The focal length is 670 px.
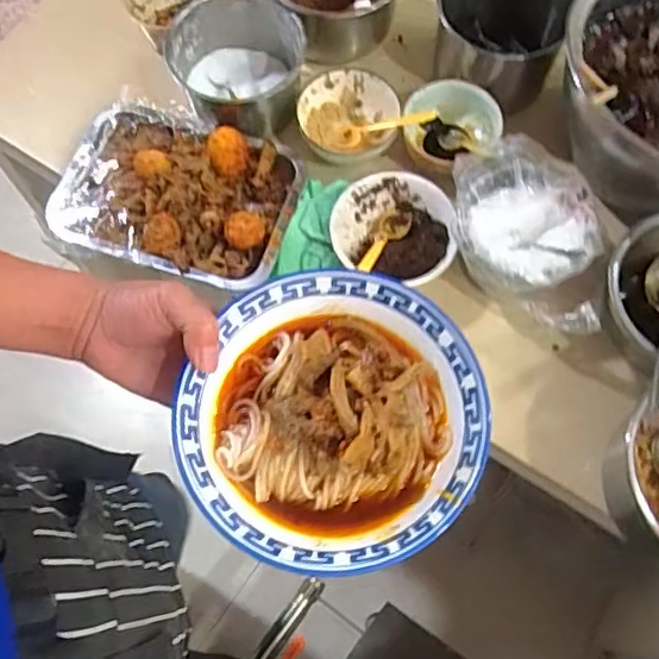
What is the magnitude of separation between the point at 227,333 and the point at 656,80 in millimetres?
568

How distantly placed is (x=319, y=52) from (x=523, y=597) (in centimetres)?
107.6

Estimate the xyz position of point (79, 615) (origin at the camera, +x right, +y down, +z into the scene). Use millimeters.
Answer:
(-160, 183, 416)

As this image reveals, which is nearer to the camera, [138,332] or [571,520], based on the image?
[138,332]

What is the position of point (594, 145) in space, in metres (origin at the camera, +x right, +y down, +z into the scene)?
(0.274, -0.187, 0.712)

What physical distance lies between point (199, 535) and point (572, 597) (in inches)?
29.90

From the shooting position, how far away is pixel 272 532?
0.41 metres

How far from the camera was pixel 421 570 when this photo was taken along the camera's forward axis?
1.35 m

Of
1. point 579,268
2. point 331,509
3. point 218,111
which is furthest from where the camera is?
point 218,111

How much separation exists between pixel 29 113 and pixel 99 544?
56.5 cm

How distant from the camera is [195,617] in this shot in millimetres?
1309

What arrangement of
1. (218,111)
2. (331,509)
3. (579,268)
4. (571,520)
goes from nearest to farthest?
(331,509) → (579,268) → (218,111) → (571,520)

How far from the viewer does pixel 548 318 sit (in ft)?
2.20

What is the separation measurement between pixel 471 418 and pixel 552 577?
103.9 cm

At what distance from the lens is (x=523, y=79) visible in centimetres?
77.7

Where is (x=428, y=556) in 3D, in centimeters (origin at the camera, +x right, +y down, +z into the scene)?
(20.6, 47.1, 134.9)

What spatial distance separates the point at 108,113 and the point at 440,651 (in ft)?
2.71

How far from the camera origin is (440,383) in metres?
0.45

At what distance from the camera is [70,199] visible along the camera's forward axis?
0.77 meters

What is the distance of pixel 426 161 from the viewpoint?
78.1 centimetres

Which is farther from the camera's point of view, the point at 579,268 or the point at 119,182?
the point at 119,182

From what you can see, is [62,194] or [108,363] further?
[62,194]

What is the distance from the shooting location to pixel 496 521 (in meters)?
1.30
